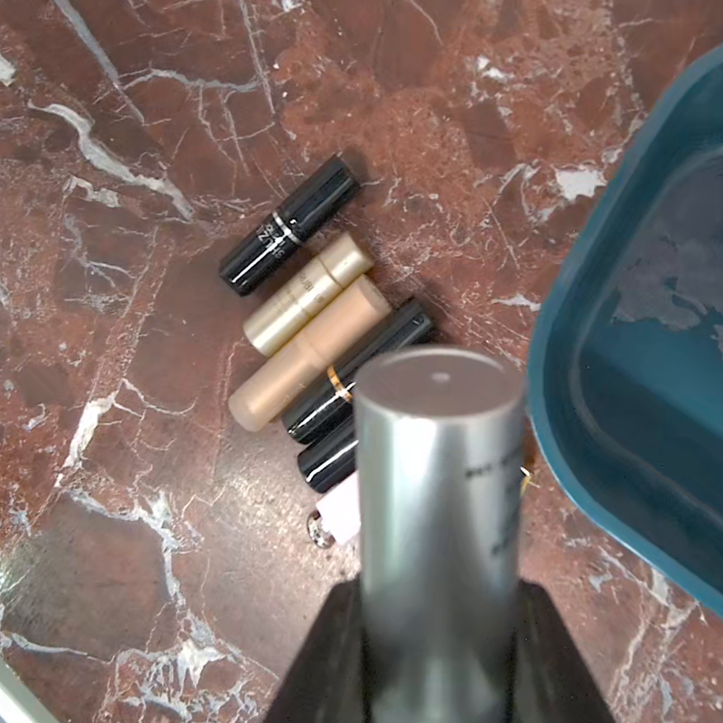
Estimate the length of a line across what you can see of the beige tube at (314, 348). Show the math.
True size ≈ 8.5 cm
Edges: (235, 420), (378, 291)
Apparent size = √((378 - 235)² + (420 - 291)²) = 193 px
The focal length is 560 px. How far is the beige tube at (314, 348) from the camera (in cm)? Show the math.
Depth = focal length × true size / apparent size = 560 × 8.5 / 193 = 24.7 cm
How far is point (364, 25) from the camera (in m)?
0.279
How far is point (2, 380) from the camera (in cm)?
29.9
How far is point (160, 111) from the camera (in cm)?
29.8
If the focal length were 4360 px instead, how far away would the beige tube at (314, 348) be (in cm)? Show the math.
Depth = focal length × true size / apparent size = 4360 × 8.5 / 193 = 192.0 cm
